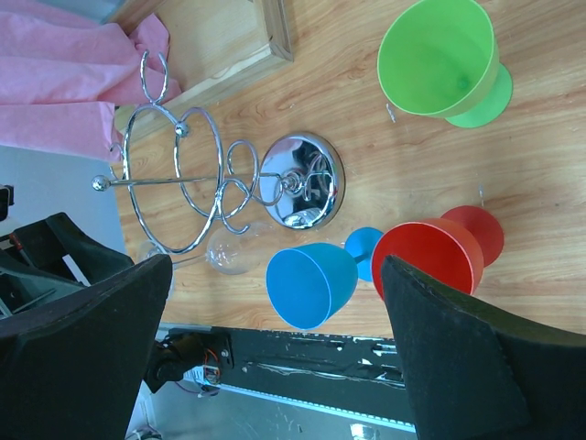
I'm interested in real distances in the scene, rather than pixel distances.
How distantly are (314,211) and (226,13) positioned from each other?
0.365 metres

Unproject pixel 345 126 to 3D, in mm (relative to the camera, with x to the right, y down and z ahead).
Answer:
(76, -124, 489)

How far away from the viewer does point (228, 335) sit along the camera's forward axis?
2.258ft

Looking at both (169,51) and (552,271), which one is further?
(169,51)

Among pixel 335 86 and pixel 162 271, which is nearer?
pixel 162 271

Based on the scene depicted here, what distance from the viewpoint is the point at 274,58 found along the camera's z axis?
503 mm

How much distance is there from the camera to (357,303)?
0.510m

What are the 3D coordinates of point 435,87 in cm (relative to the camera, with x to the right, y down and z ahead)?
(13.7, -12.3, 33.5)

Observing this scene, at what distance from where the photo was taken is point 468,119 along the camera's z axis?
393 millimetres

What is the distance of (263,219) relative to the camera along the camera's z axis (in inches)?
23.66

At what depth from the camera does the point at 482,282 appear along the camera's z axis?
1.338ft

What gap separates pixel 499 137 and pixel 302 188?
253mm

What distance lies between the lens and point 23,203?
31.20 inches

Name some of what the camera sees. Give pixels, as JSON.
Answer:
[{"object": "rack", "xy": [183, 188]}, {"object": "glass", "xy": [229, 253]}]

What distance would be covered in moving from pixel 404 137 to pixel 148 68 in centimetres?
44.4

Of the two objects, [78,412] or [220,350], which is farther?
[220,350]

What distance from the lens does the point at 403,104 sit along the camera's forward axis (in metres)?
0.281

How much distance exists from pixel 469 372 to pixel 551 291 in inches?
14.75
